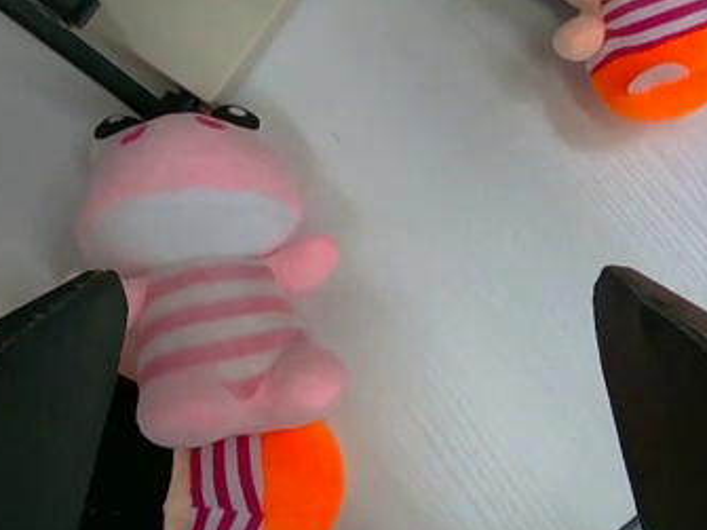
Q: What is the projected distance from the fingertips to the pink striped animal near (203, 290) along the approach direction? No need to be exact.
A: 13 centimetres
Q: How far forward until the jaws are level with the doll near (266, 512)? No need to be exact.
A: 5 centimetres
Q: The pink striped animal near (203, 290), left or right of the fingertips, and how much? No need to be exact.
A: 7 centimetres to the left
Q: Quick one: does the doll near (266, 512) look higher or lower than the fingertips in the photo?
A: lower
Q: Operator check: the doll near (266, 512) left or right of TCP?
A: left
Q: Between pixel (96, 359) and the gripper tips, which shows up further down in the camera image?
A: pixel (96, 359)
